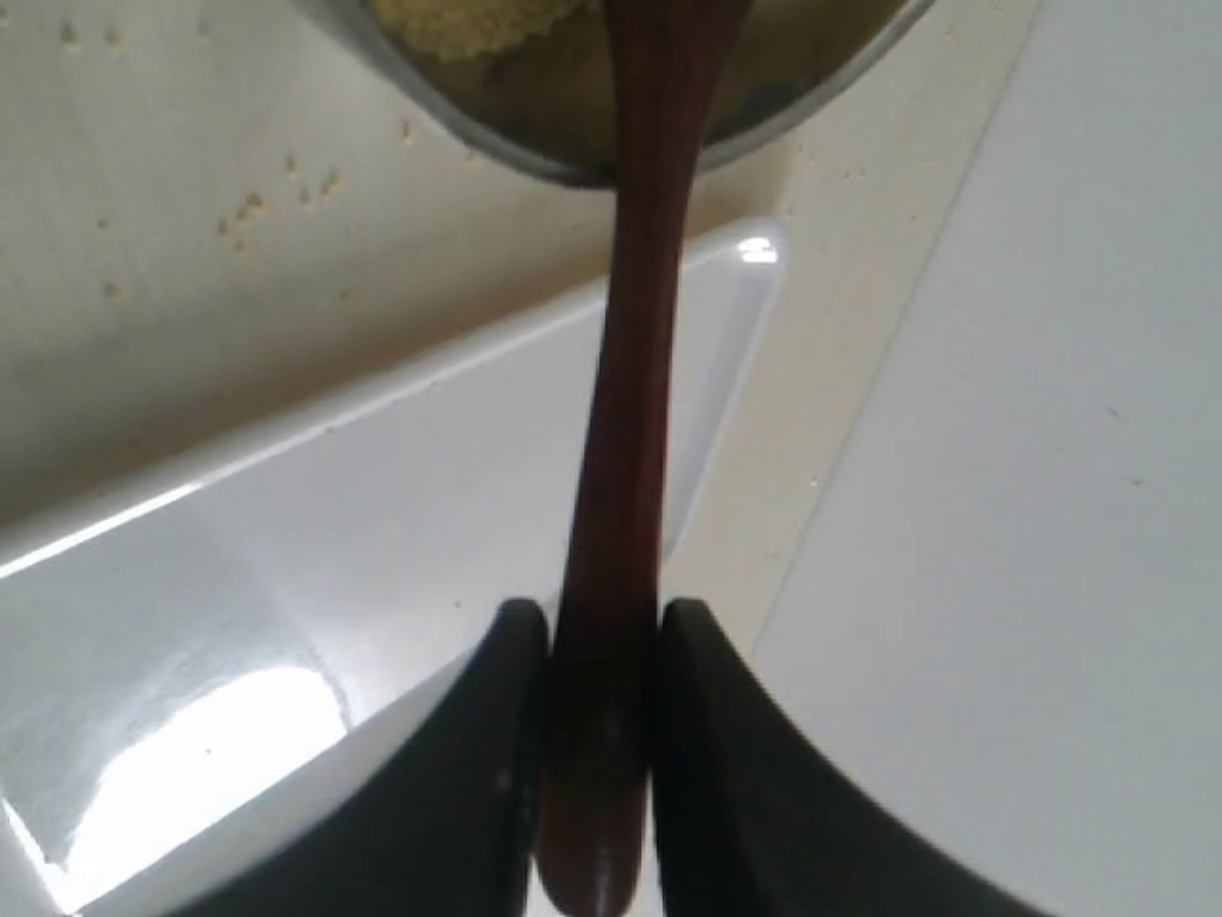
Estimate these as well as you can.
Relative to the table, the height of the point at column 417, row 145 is 0.000m.
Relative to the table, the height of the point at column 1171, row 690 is 0.189m.
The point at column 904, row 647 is 0.084m above the table.
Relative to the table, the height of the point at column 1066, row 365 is 0.073m.
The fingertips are 0.098m off the table.
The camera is 0.133m above the table.
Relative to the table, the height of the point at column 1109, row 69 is 0.030m.
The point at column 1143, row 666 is 0.174m above the table.
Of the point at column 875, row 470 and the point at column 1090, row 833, the point at column 875, row 470 is lower.
